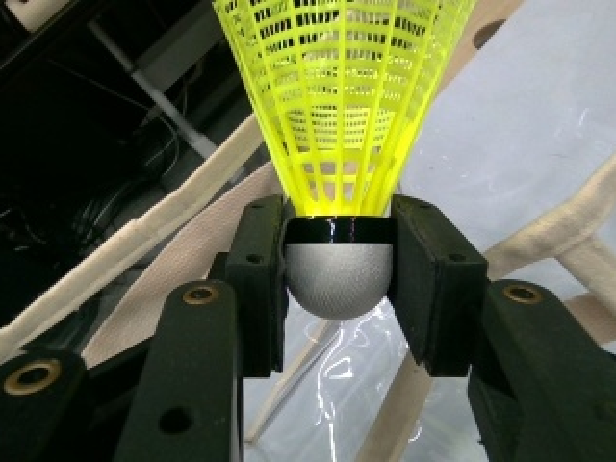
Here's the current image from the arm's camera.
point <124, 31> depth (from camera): 1.3m
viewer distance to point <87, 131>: 1.5m
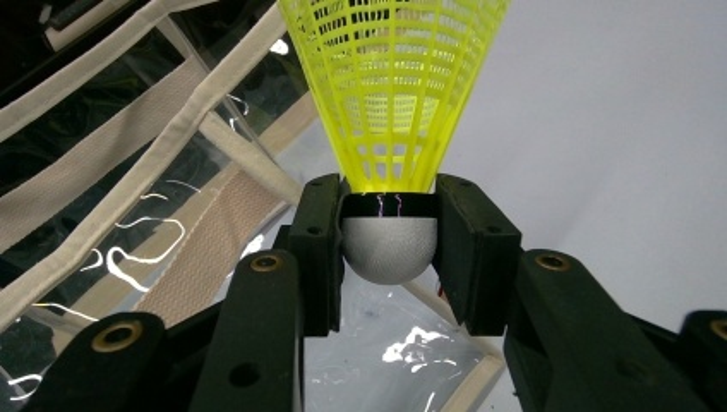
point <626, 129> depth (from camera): 0.3m
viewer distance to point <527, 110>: 0.3m
